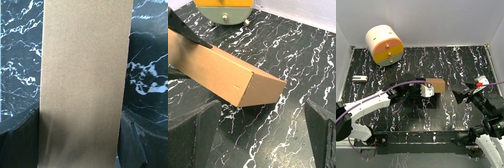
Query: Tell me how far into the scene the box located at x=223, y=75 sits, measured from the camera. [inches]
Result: About 10.4 inches.
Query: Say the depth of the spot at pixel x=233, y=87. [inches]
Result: About 10.2 inches.
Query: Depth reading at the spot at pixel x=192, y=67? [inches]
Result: About 11.7 inches.
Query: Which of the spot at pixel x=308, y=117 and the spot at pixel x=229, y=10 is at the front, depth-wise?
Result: The spot at pixel x=308, y=117.
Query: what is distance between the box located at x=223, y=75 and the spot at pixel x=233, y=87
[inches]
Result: About 1.1 inches.
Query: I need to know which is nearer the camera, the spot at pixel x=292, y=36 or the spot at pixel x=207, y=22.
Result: The spot at pixel x=292, y=36.
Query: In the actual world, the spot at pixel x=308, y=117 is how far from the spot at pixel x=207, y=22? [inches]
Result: About 28.0 inches.
